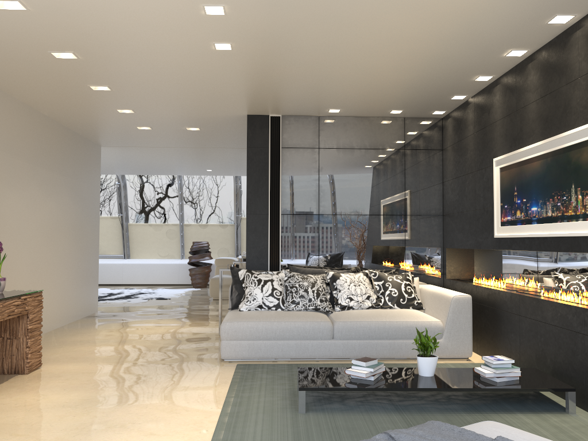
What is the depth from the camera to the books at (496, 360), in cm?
393.1
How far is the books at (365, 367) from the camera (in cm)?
394.4
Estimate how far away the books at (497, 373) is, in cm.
392.0
